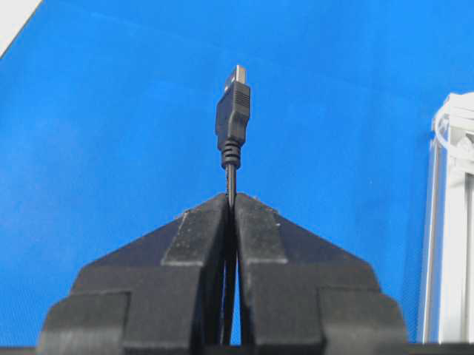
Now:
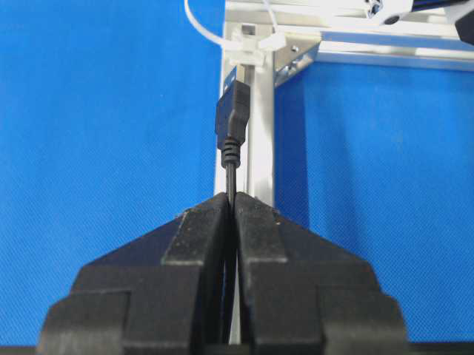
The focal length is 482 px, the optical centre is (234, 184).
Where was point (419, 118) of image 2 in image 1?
out of view
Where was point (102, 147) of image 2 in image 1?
[317, 219]
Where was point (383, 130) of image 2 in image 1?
out of view
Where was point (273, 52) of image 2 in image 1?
out of view
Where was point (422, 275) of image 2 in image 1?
out of view
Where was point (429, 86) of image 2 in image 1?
out of view
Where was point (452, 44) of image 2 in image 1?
out of view
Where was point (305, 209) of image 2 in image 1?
out of view
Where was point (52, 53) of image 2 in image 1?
[274, 117]
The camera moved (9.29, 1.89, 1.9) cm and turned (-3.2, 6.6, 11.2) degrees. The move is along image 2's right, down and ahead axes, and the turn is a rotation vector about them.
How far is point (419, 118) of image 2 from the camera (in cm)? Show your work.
In image 1: out of view, so can't triangulate
Estimated depth ~ 29.2 cm
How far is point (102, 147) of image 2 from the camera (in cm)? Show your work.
In image 1: (317, 219)
Lens distortion: small
Corrected for the turn = (317, 219) rotated by (3.2, -6.6, -11.2) degrees = (263, 181)
Parallax in x = 263 - 102 = 161 px
Pixels from centre = 263 - 234 = 29 px
Depth = (focal length * move right - pixels from centre * move ahead) / parallax = (482 * 9.29 - 29 * 1.9) / 161 = (4477.78 - 55.1) / 161 = 4422.68 / 161 = 27.5 cm
